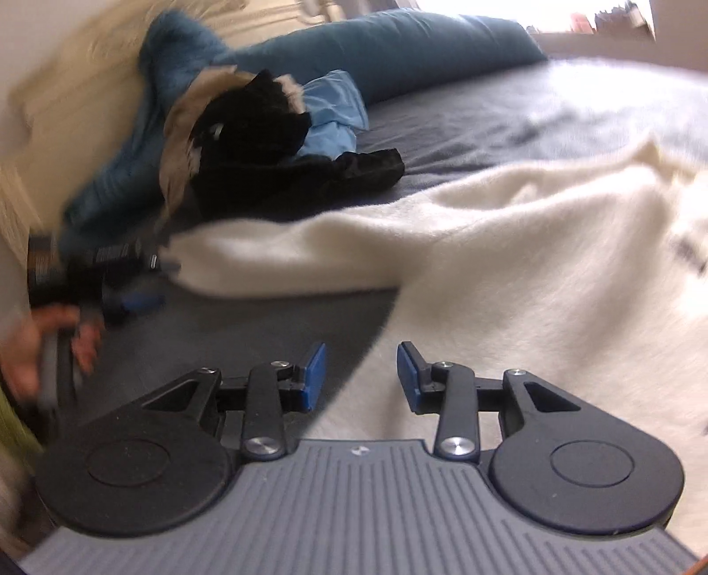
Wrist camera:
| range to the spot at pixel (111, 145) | 77.0 cm. |
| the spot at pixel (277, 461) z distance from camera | 5.8 cm. |
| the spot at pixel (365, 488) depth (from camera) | 5.2 cm. |
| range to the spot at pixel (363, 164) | 39.5 cm. |
